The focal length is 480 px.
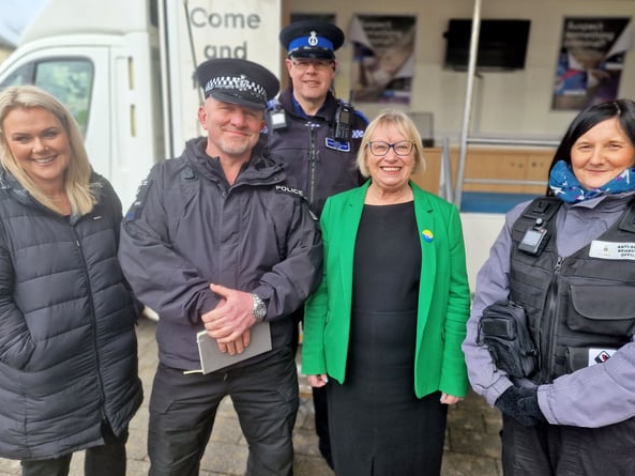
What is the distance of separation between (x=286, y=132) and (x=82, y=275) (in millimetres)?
1085

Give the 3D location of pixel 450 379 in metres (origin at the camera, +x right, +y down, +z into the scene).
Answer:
(0.49, 0.52, 1.76)

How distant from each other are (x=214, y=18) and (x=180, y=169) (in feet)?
5.18

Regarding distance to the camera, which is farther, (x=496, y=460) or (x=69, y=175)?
(x=496, y=460)

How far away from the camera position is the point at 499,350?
4.78ft

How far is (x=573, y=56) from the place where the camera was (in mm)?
6232

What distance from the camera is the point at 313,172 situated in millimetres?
2192

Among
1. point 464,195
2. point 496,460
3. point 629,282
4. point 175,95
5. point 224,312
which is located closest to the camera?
point 629,282

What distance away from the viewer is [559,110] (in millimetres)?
6425

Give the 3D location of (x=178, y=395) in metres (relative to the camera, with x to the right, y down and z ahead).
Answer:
(-0.50, 0.56, 1.71)

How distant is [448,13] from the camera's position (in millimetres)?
6231

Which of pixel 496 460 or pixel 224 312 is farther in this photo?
pixel 496 460

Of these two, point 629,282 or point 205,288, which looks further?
point 205,288

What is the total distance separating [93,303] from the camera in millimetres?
1658

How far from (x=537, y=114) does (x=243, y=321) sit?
6.20m

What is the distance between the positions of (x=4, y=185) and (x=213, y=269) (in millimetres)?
700

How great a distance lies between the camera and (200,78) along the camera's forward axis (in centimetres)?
171

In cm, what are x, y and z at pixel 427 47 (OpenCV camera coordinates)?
(149, -256, 639)

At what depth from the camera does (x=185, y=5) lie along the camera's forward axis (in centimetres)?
284

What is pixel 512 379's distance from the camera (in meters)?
1.46

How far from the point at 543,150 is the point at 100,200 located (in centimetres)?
557

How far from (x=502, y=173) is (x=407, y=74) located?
189 centimetres

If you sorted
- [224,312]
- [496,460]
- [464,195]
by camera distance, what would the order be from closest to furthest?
[224,312] → [496,460] → [464,195]
